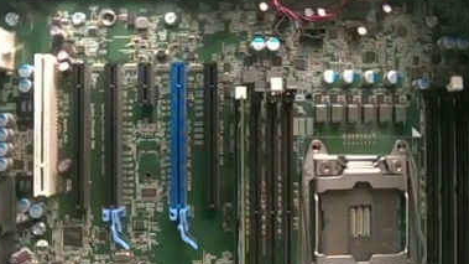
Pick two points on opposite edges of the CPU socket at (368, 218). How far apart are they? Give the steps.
True size ≈ 7.6 cm
Edges: (302, 220), (417, 218)
Size in the image = √((417 - 302)² + (220 - 218)²) = 115 px
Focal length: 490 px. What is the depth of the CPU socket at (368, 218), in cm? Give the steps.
Distance = focal length · true size / size in the image = 490 · 7.6 / 115 = 32.4 cm
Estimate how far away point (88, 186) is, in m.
0.308
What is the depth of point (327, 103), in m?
0.318
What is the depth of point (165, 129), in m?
0.313
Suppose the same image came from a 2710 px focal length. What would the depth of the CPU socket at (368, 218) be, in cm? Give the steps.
Distance = focal length · true size / size in the image = 2710 · 7.6 / 115 = 179.1 cm
